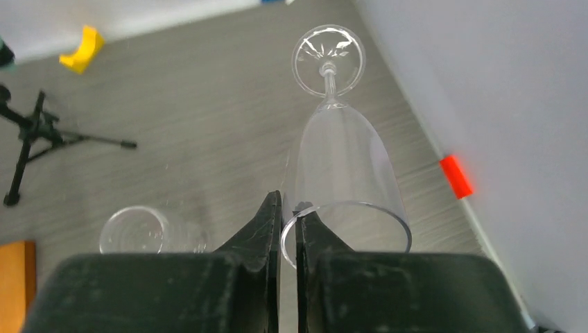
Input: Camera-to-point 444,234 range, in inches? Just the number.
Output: 18.4
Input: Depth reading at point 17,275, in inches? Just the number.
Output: 15.6
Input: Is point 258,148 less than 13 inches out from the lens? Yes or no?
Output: no
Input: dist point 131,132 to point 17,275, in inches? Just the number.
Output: 9.5
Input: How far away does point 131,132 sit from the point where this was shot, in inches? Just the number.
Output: 19.1
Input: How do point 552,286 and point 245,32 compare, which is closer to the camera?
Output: point 552,286
